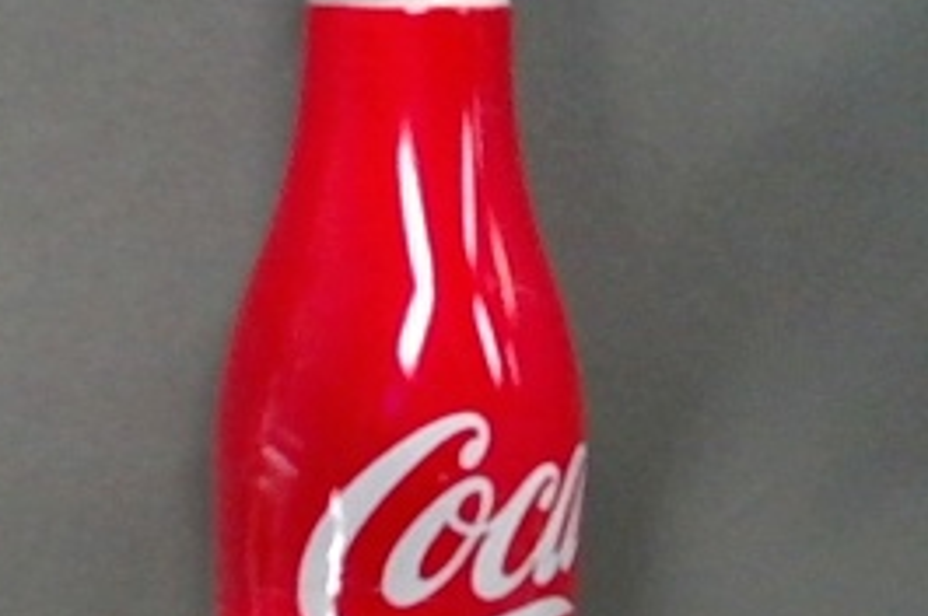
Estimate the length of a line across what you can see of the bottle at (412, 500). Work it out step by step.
Physical span ≈ 4.5 cm
Edges: (218, 499), (579, 501)
Apparent span = √((579 - 218)² + (501 - 499)²) = 361 px
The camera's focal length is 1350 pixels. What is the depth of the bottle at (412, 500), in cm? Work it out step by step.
Distance = focal length × physical span / apparent span = 1350 × 4.5 / 361 = 16.8 cm
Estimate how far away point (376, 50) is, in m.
0.16
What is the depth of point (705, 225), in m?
0.20
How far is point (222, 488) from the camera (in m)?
0.17
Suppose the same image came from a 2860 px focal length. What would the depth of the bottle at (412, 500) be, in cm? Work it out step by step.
Distance = focal length × physical span / apparent span = 2860 × 4.5 / 361 = 35.7 cm
